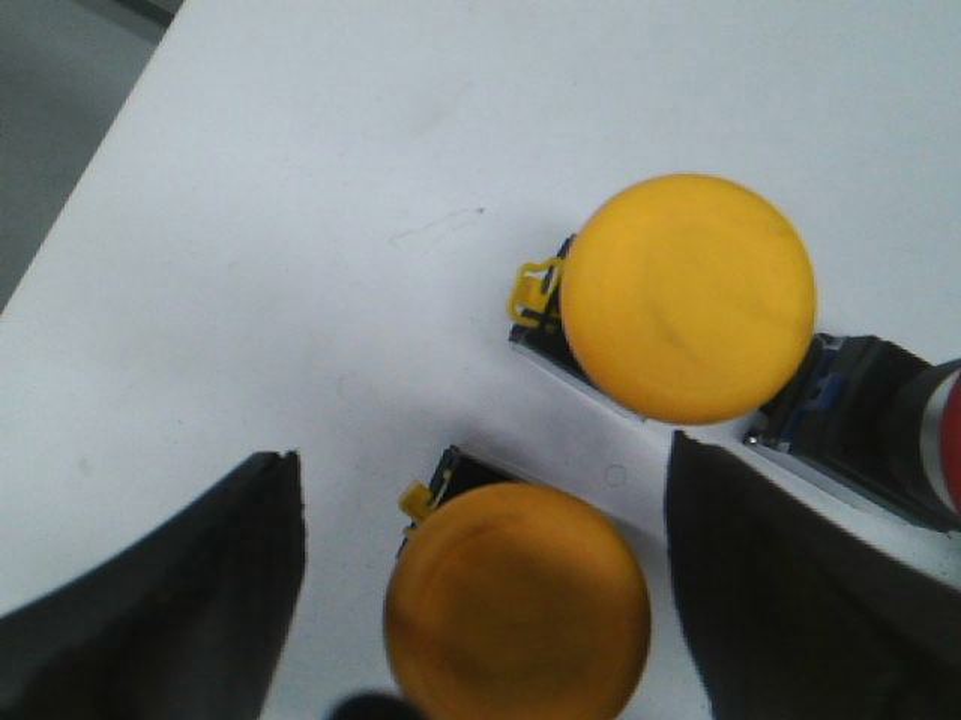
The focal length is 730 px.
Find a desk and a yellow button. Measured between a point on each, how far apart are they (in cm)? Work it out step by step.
Desk: pixel (301, 224), depth ≈ 18.3 cm
Yellow button: pixel (518, 609), depth ≈ 10.4 cm
Gap in the image plane ≈ 8.2 cm
Depth gap = 18.3 - 10.4 = 7.9 cm
Total distance = sqrt(gap in the image plane^2 + depth gap^2) = sqrt(8.2^2 + 7.9^2) = 11.4 cm
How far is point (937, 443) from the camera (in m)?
0.11
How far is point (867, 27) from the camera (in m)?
0.19
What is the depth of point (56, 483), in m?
0.17
